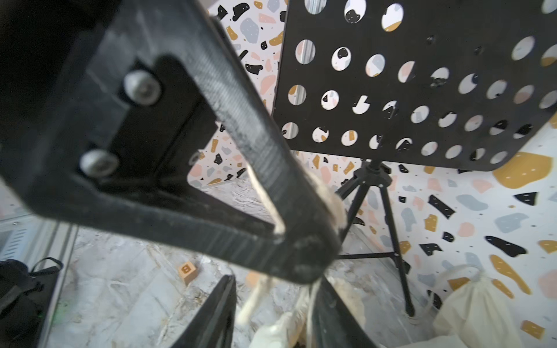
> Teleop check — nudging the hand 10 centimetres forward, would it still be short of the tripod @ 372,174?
yes
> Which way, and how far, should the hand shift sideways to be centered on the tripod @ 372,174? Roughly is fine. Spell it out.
right seventeen centimetres
